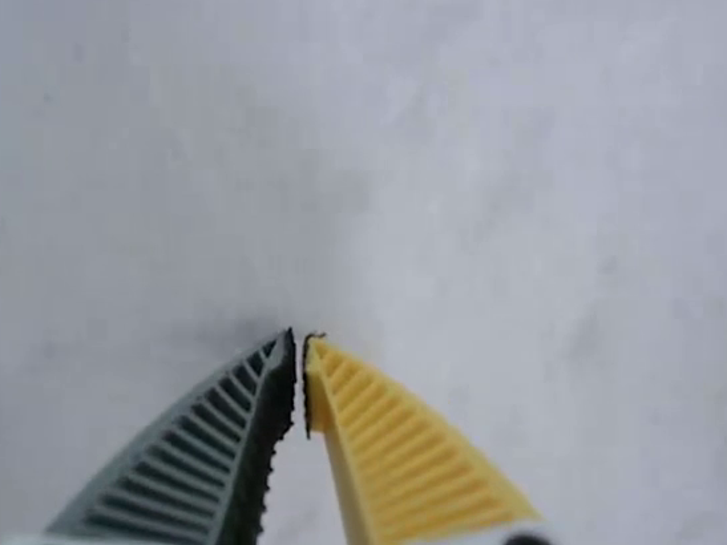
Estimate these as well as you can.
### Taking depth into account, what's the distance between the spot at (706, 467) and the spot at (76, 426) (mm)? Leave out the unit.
145

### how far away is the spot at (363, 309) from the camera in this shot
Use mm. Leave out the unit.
134

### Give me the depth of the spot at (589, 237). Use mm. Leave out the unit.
138

